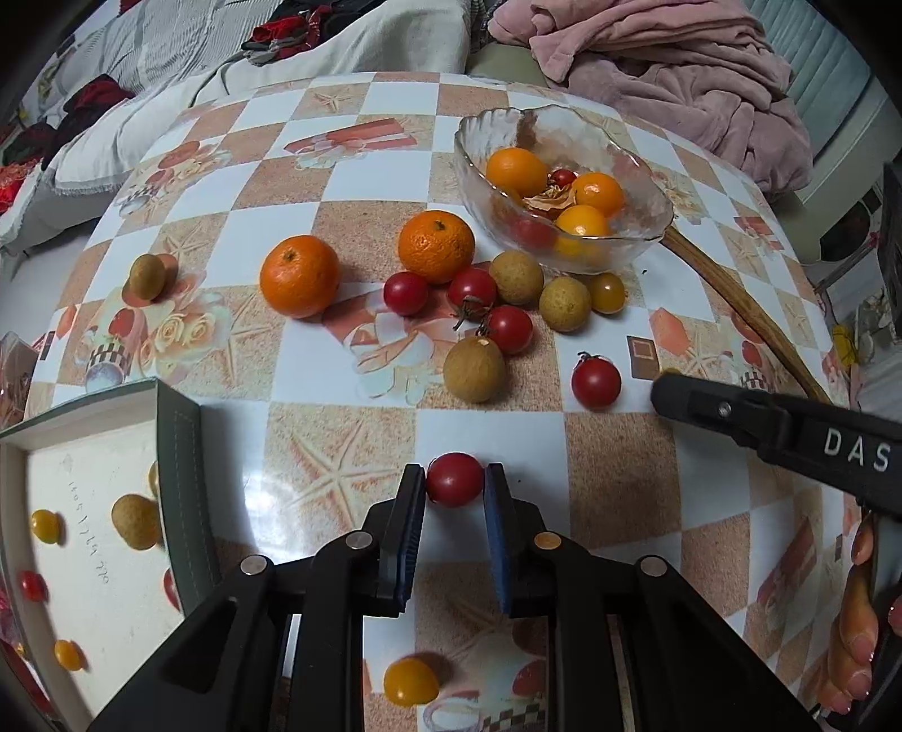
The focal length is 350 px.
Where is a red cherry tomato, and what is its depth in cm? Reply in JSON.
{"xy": [454, 480], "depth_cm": 11.3}
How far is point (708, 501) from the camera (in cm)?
14.6
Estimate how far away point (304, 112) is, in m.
0.220
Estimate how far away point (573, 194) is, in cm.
17.2
